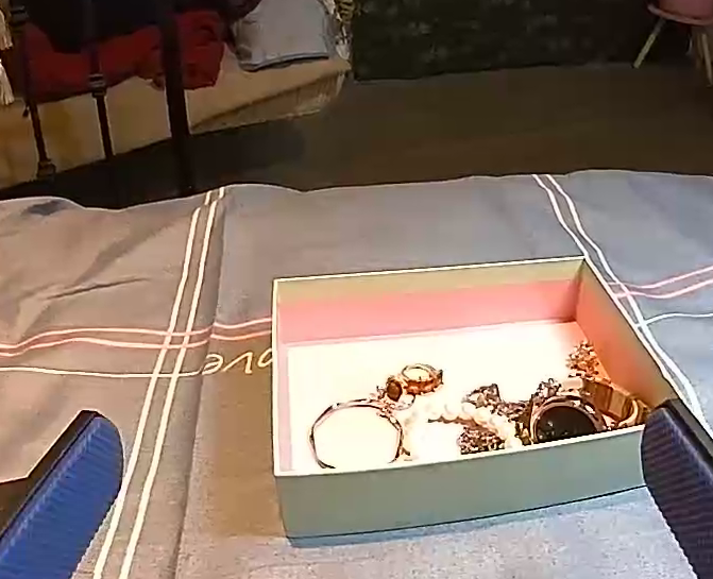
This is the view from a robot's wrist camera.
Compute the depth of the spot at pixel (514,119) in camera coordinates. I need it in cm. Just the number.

222.0

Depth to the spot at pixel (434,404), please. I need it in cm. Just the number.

37.6

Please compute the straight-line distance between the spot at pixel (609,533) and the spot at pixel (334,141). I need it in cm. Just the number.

188.8

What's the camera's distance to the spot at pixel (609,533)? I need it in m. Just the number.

0.288

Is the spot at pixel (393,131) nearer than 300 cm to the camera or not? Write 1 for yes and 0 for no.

1

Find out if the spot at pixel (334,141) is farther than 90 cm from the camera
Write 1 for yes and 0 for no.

1

